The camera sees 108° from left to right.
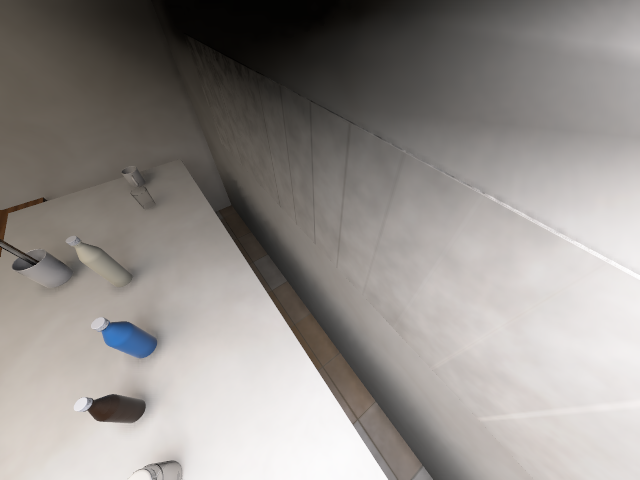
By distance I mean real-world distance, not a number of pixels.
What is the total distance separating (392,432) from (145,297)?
57.99 inches

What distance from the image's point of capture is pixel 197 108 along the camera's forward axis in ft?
5.62

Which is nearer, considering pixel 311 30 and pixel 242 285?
pixel 311 30

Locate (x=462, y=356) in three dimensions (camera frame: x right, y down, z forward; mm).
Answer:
(341, 279, 558)

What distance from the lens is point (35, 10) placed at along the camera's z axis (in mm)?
1179

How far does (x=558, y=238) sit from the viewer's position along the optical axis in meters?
0.30

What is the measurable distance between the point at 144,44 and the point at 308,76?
1651 millimetres

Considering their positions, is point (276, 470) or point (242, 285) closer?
point (276, 470)

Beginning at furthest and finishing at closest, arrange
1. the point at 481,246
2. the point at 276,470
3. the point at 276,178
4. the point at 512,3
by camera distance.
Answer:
the point at 276,178 → the point at 276,470 → the point at 481,246 → the point at 512,3

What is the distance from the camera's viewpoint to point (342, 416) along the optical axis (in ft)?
2.16

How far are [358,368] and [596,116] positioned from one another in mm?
1481

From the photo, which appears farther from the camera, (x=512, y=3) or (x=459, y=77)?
(x=459, y=77)

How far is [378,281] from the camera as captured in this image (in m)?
0.72

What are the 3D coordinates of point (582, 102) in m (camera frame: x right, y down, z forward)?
(0.262, -0.137, 0.233)

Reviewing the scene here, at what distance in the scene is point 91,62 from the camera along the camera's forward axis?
1.39 meters

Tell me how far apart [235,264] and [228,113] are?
0.76 metres

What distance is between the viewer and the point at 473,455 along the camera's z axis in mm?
749

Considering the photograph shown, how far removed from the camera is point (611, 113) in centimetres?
22.2

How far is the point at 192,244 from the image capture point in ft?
3.48

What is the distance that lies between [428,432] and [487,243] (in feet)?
3.31

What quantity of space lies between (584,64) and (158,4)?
1935mm

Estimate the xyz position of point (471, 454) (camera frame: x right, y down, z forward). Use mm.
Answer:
(491, 695, 757)

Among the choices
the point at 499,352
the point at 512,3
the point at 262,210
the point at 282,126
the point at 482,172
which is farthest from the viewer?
the point at 262,210
